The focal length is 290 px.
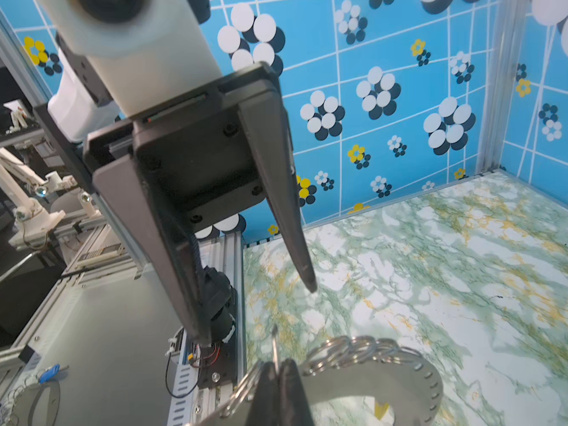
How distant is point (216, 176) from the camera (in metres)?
0.16

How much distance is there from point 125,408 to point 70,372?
0.19 meters

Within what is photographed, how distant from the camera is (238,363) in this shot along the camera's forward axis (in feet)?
1.69

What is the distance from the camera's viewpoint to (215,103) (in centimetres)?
13.2

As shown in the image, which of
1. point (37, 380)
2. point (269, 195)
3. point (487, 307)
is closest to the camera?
point (269, 195)

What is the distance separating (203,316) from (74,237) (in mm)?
1302

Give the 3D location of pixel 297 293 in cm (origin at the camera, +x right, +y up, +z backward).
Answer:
(2.9, -16.0, -61.1)

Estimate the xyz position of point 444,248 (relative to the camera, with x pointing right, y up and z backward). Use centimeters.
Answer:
(33.4, -6.9, -61.5)

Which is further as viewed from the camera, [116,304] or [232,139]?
[116,304]

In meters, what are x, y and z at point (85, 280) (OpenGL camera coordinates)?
(-0.590, -0.187, -0.832)

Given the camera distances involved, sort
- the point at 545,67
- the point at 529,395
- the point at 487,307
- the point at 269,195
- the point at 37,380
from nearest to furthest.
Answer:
the point at 269,195 < the point at 529,395 < the point at 487,307 < the point at 37,380 < the point at 545,67

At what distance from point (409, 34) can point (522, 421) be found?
683 mm

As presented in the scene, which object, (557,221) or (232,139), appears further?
(557,221)

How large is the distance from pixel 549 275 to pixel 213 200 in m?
0.61

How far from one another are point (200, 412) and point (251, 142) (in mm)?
490

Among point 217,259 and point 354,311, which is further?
point 217,259

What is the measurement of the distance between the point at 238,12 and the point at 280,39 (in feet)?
0.32

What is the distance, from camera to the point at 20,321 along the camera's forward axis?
1.34 meters

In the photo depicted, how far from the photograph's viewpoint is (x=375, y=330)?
19.96 inches

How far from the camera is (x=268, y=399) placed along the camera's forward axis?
0.07 m

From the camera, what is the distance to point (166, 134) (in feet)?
0.42

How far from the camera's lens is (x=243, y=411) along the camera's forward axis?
0.07 m

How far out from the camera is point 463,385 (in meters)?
0.41
